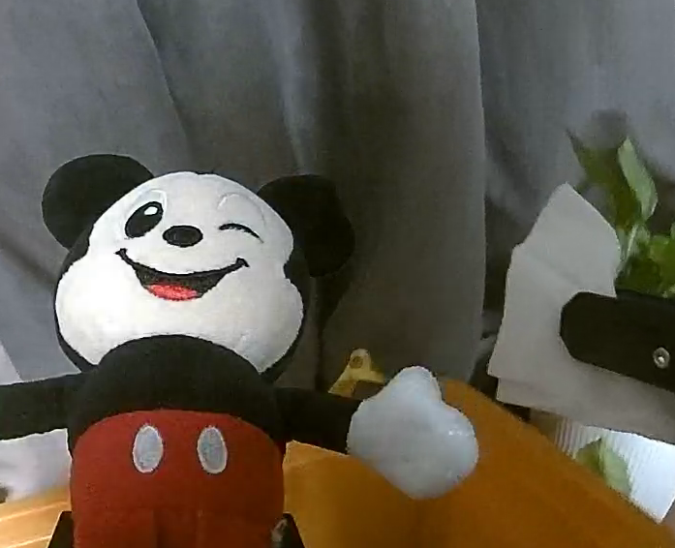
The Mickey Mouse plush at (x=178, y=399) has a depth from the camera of 3.8 in.
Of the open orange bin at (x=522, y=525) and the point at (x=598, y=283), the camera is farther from the open orange bin at (x=522, y=525).
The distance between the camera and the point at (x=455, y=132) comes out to 12.7 in.
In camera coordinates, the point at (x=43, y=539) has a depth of 9.3 in.
